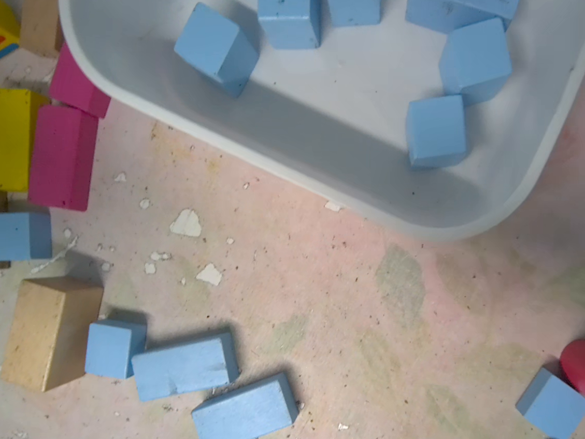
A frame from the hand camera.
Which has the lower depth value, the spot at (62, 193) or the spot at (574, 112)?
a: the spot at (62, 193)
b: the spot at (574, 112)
b
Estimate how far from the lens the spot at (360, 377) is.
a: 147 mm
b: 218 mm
b
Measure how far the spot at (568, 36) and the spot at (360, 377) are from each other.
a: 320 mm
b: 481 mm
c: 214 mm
c
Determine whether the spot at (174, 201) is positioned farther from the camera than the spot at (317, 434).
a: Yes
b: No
a
